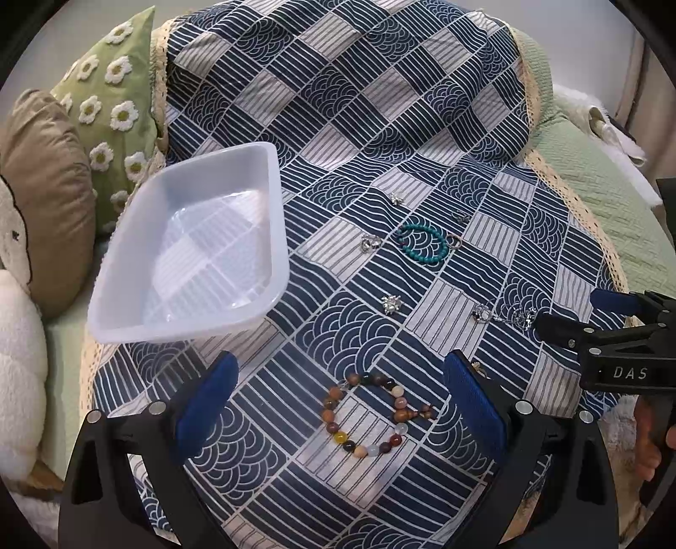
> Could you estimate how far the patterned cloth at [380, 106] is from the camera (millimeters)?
The camera is 362 mm from the patterned cloth at [380, 106].
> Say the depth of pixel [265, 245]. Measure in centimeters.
It's roughly 29.9 cm from the lens.
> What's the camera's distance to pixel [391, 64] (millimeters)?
Maybe 312 mm.
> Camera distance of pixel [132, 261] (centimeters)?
It's 24.0 cm away.
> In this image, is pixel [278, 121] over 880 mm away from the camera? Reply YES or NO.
NO
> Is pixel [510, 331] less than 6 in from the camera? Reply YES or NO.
NO
